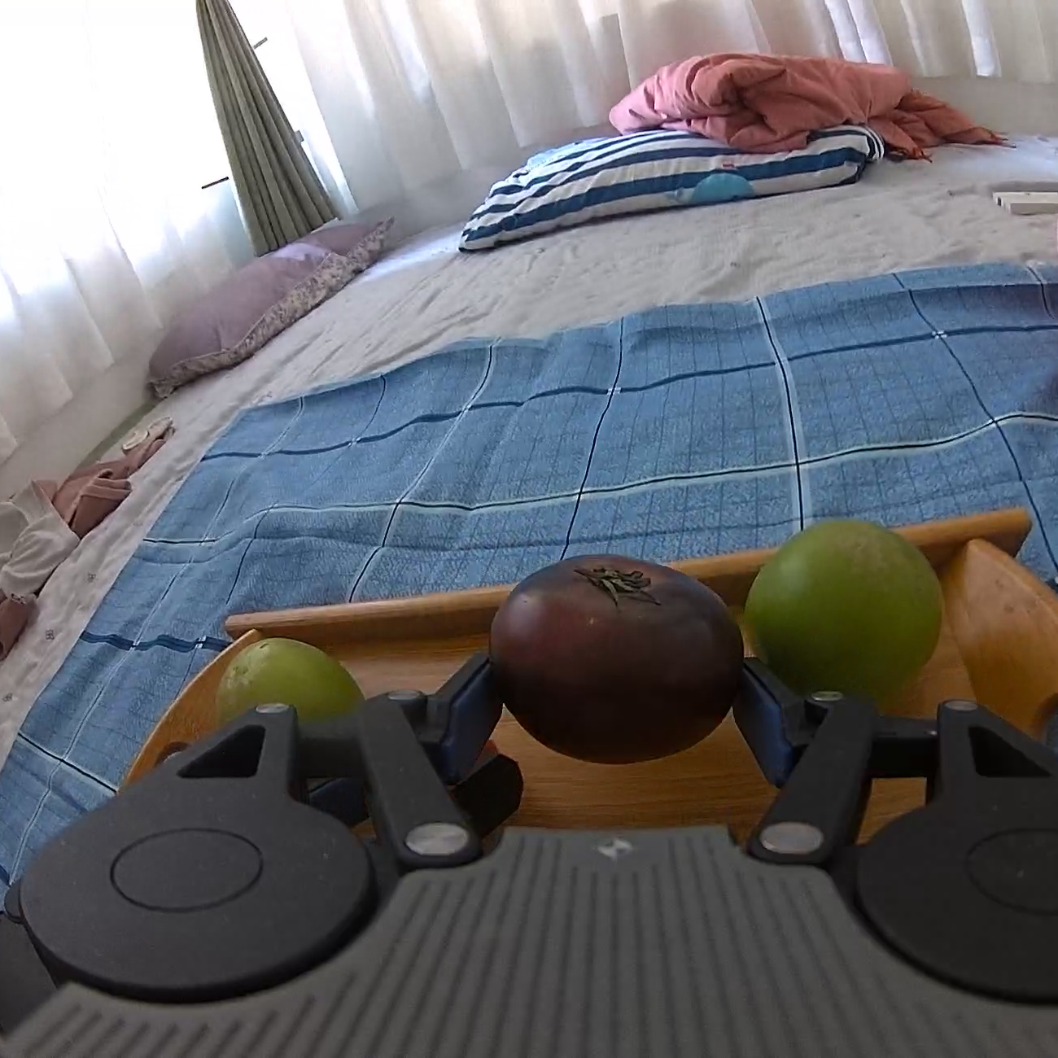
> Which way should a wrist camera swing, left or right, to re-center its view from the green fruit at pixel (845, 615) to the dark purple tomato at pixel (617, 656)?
left
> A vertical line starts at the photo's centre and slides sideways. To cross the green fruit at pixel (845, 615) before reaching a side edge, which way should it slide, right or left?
right
